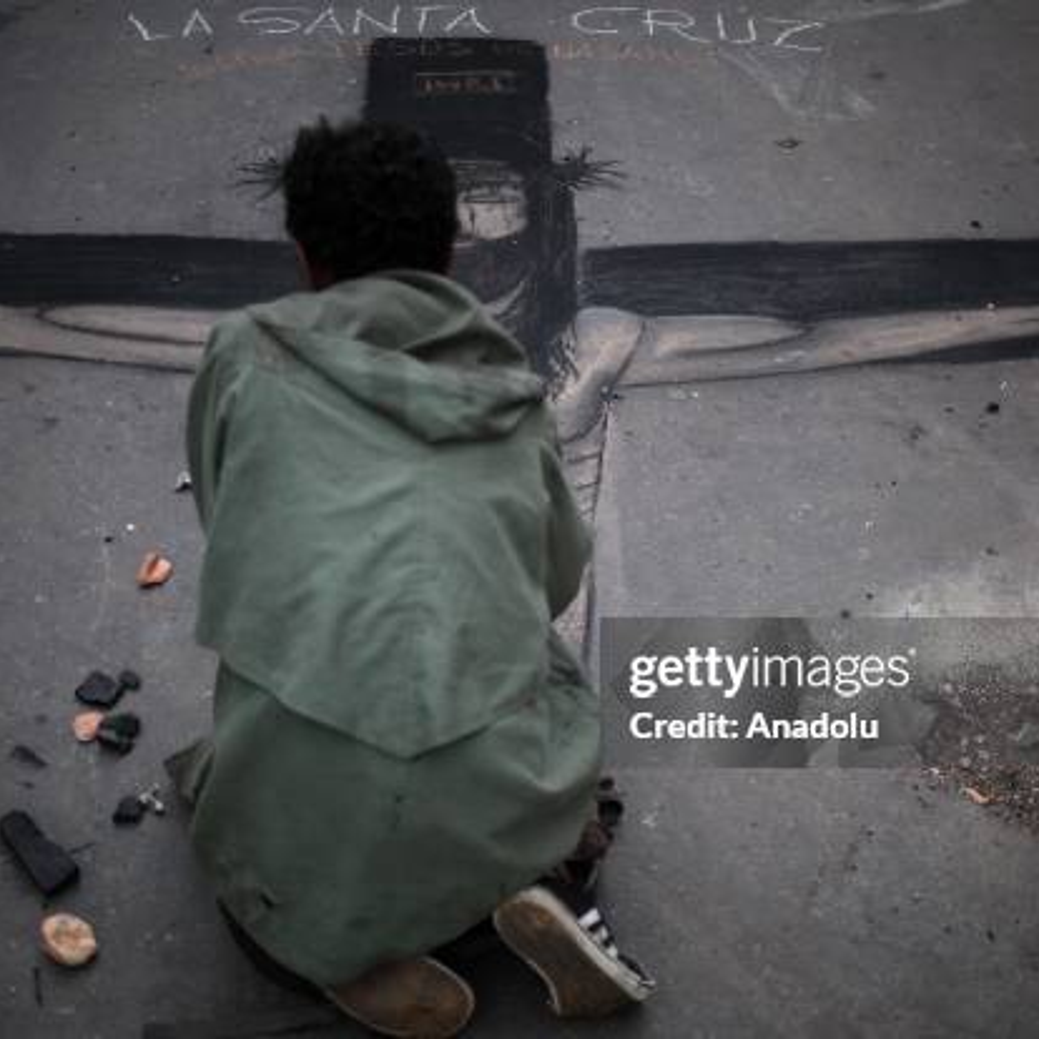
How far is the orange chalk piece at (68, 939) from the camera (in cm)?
256.2
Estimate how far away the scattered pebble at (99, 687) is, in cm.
297.9
